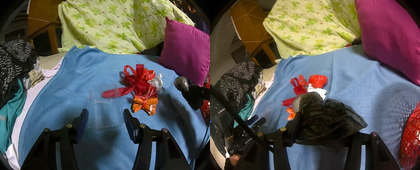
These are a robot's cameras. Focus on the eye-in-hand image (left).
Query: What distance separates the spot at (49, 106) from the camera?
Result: 226 millimetres
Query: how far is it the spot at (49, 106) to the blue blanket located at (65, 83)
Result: 127 millimetres
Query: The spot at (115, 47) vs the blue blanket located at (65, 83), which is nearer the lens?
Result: the blue blanket located at (65, 83)
